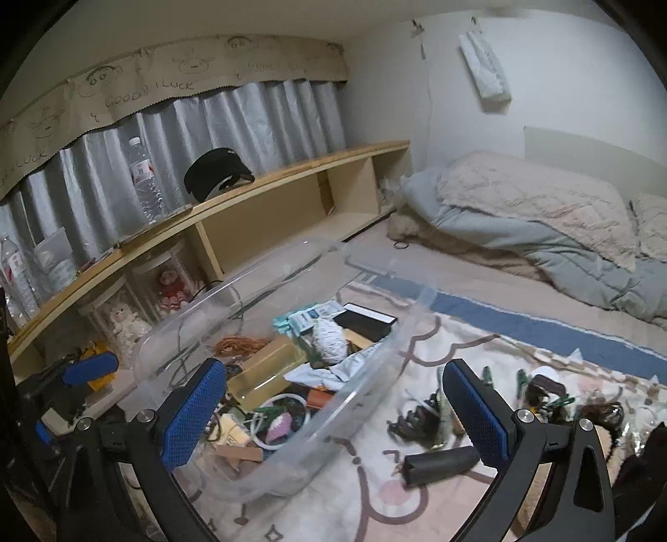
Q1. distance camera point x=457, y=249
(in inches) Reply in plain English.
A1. Point x=457, y=249 appears at a camera distance of 28.9 inches.

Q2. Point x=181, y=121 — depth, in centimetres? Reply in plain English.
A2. In camera coordinates, point x=181, y=121 has a depth of 62.1 centimetres.

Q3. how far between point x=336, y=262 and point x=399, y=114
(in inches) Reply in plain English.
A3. Taking depth into account, point x=336, y=262 and point x=399, y=114 are 40.4 inches apart.

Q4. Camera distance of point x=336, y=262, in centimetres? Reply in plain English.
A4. From where the picture was taken, point x=336, y=262 is about 46.5 centimetres away.

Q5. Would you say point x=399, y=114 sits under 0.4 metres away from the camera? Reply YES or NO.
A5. NO

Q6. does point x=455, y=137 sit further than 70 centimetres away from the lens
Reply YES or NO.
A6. YES

